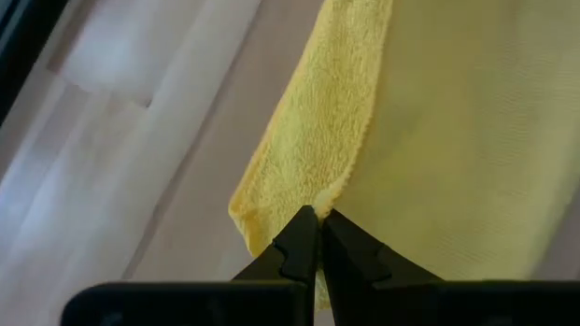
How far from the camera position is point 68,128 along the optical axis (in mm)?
200

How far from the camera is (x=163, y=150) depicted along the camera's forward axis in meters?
0.186

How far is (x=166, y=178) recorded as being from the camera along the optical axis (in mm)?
184

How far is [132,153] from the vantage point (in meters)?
0.190

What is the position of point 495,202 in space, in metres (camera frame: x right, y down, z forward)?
(0.103, 0.020, 0.151)

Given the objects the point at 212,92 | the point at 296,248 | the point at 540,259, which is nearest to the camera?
the point at 296,248

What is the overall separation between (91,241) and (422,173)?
0.663ft

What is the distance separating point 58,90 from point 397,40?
0.220 metres

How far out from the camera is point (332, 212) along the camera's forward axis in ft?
0.324

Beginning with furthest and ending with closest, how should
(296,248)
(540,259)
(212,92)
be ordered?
(212,92) > (540,259) > (296,248)

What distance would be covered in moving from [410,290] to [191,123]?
0.168m

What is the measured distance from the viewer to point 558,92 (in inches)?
5.94

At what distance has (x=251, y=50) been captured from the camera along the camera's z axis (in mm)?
183

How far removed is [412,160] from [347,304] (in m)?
0.108

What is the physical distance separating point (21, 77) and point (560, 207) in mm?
334

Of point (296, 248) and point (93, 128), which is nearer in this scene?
point (296, 248)

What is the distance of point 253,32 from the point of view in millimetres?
184

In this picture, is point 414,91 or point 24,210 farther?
point 24,210

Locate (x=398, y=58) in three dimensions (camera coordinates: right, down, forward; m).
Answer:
(0.058, -0.056, 0.162)

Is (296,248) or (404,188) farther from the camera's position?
(404,188)

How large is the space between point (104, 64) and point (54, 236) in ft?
0.384

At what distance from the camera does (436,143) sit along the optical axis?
6.21 inches

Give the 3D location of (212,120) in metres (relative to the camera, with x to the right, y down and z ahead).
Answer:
(-0.047, -0.025, 0.183)
